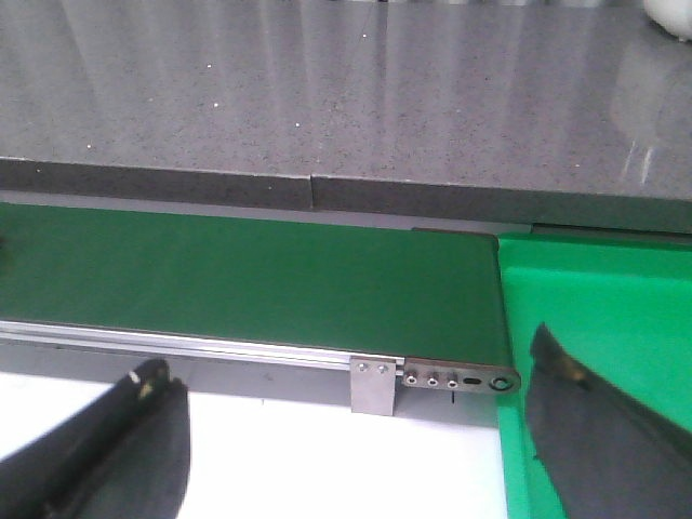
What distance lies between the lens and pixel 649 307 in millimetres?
512

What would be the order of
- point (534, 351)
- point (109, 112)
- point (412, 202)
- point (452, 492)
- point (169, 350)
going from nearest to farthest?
point (534, 351), point (452, 492), point (169, 350), point (412, 202), point (109, 112)

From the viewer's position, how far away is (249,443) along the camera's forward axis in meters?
0.41

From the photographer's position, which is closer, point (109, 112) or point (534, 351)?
point (534, 351)

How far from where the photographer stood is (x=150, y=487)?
9.9 centimetres

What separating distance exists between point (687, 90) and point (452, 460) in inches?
22.55

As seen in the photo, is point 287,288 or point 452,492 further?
point 287,288

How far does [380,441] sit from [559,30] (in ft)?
2.44

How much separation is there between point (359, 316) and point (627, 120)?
41.9 centimetres

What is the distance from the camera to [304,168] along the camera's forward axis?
537mm

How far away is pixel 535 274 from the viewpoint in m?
0.55

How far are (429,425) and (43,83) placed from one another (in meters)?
0.65

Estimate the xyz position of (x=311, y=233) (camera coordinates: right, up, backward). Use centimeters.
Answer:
(-2.8, 1.3, -49.0)

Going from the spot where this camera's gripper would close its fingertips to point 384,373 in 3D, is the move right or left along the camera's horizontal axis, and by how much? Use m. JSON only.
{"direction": "right", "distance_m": 0.028}

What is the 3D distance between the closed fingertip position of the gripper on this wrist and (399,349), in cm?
27.7

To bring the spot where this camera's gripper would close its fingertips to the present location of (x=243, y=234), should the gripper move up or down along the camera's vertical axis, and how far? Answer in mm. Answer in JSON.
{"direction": "up", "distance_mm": 44}

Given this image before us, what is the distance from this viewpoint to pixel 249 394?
0.44 m

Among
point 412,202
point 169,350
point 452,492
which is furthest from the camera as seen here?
point 412,202

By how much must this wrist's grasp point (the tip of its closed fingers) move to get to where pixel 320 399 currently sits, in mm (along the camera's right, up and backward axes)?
(-21, -93, -322)

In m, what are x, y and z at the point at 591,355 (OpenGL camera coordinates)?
(0.218, -0.095, -0.470)

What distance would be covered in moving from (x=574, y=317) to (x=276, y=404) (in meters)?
0.29

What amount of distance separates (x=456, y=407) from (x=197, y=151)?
36.1 cm

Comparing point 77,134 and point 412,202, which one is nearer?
point 412,202

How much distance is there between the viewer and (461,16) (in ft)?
3.03

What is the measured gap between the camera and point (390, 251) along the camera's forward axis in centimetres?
47.0

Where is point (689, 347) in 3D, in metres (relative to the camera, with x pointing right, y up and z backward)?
(0.305, -0.089, -0.473)

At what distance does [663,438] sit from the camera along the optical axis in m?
0.08
